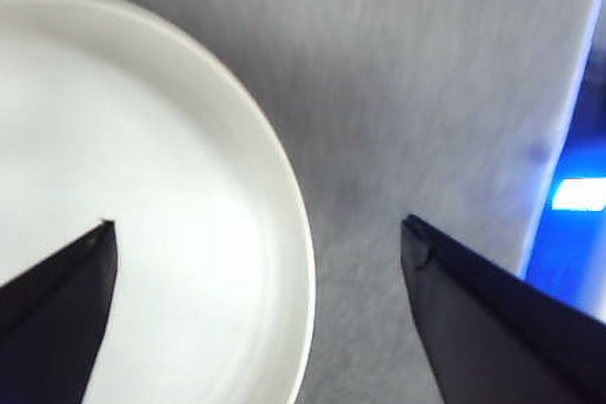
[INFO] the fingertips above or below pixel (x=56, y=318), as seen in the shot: Above.
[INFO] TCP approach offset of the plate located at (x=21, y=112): 5.0 in.
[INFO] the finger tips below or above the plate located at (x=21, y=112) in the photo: Below.
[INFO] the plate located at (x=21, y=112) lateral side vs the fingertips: Left.
